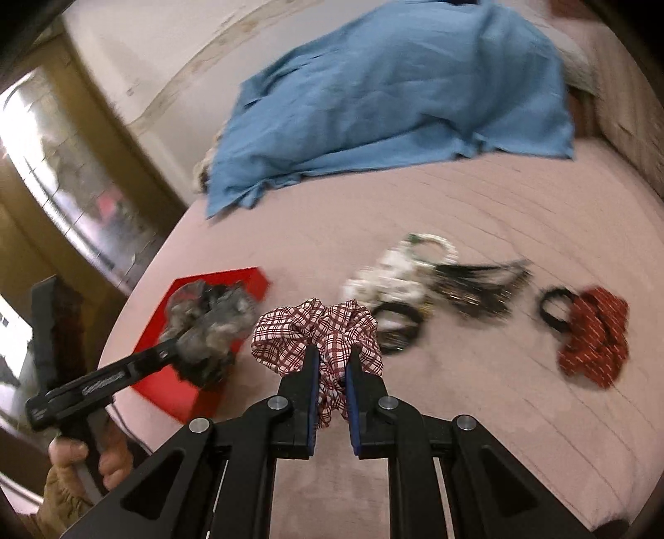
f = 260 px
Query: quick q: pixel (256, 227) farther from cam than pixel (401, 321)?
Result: yes
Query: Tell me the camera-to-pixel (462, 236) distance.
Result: 281 mm
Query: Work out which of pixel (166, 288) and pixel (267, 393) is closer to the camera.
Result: pixel (267, 393)
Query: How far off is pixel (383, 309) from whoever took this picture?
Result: 227 mm
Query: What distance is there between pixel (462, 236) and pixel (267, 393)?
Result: 293 mm
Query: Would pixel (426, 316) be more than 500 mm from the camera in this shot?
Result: no
